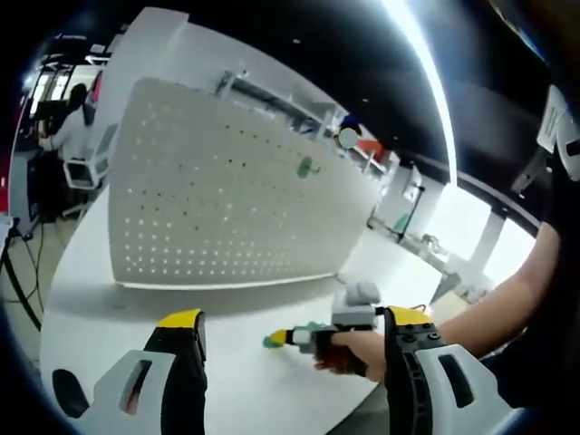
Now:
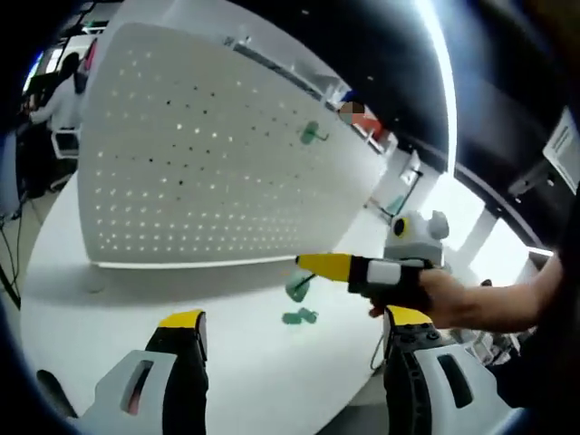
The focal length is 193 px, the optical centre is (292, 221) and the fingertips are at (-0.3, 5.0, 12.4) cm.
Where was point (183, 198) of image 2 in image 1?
[200, 228]
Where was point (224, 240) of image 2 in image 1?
[237, 264]
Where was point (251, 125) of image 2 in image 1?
[253, 165]
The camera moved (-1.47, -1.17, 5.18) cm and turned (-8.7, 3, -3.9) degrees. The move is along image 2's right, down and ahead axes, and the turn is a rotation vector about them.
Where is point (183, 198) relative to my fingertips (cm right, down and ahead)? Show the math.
In image 1: (200, 228)
Lens distortion: too large to triangulate
Depth ≈ 25.5 cm
Right of the camera ≈ -16.4 cm
Down from the camera ≈ -3.4 cm
From the fingertips = (right, down, depth) - fingertips = (-16.4, -3.4, 25.5) - (-0.3, 5.0, 12.4) = (-16.1, -8.4, 13.1) cm
Would the fingertips close on that exact spot? no
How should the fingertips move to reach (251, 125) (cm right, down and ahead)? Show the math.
In image 1: (253, 165)
Lens distortion: small
Corrected for the turn = (253, 165) rotated by (8.7, -3, 3.9) degrees = (245, 127)
Shift in x = 245 - 251 = -6 px, too small to triangulate
Depth ≈ 24.8 cm
Right of the camera ≈ -5.9 cm
Down from the camera ≈ -13.8 cm
From the fingertips = (right, down, depth) - fingertips = (-5.9, -13.8, 24.8) - (-0.3, 5.0, 12.4) = (-5.6, -18.8, 12.4) cm
Would the fingertips close on that exact spot? no
